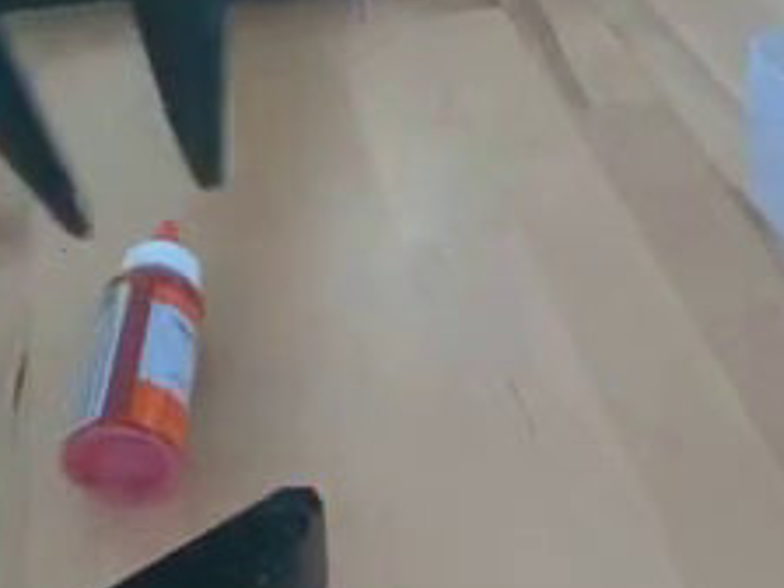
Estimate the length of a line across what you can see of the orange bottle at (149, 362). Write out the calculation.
Physical size ≈ 3.1 cm
Edges: (95, 348), (193, 375)
Size in pixels = √((193 - 95)² + (375 - 348)²) = 102 px
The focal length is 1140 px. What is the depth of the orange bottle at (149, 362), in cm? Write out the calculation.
Depth = focal length · physical size / size in pixels = 1140 · 3.1 / 102 = 34.6 cm
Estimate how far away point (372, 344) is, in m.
0.410
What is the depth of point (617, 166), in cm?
49.7
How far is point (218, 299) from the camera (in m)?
0.426
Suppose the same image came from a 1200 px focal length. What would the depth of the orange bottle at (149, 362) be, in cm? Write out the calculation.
Depth = focal length · physical size / size in pixels = 1200 · 3.1 / 102 = 36.5 cm
